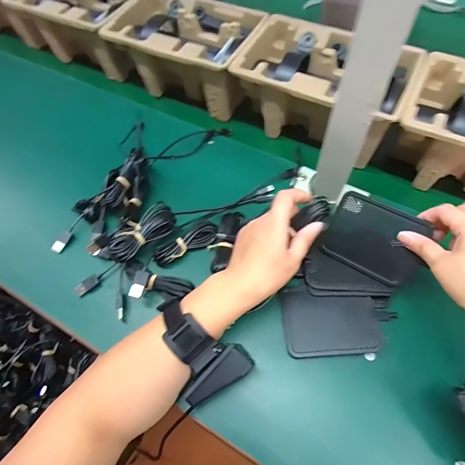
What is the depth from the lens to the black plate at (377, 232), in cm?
35.8
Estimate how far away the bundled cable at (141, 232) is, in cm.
41.0
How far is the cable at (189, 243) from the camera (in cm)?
41.0
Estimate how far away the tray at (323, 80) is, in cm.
46.4
